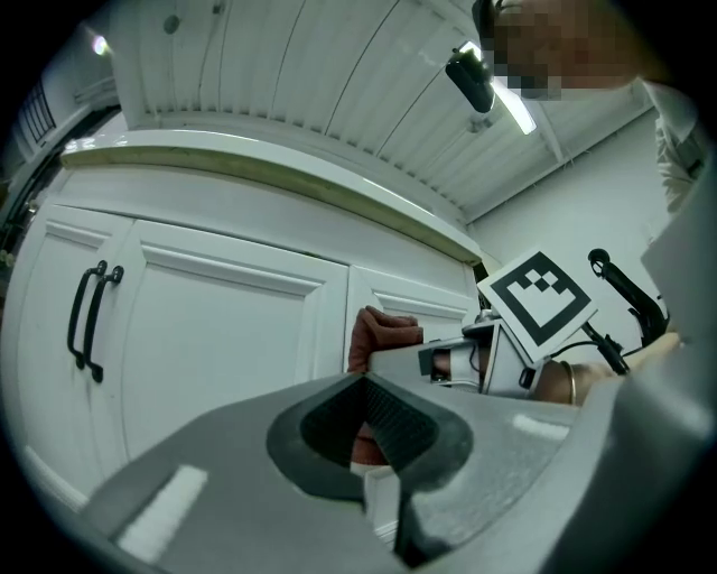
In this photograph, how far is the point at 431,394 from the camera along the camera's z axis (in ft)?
0.24

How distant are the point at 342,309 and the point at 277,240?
116 mm

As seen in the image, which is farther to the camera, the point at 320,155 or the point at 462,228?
the point at 462,228

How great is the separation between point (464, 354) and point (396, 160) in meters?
2.64

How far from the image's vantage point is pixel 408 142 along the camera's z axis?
5.598 ft

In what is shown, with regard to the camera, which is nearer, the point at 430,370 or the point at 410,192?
the point at 430,370

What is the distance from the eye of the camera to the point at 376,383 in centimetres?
9.3

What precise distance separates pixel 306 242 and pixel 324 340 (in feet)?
0.40

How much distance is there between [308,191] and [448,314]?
1.018ft

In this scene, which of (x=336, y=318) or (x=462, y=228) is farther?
(x=462, y=228)

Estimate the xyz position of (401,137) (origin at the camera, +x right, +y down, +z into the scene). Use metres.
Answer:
(0.526, -1.867, 1.650)

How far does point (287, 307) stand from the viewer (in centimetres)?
17.7

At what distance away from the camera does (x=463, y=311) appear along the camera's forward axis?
307mm

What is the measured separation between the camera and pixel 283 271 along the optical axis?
182 millimetres

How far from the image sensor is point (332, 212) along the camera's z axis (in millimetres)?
240

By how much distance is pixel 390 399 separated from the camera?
0.260ft

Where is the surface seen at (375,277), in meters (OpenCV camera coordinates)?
(0.023, -0.014, 0.230)

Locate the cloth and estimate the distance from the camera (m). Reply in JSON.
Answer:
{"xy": [379, 335], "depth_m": 0.155}
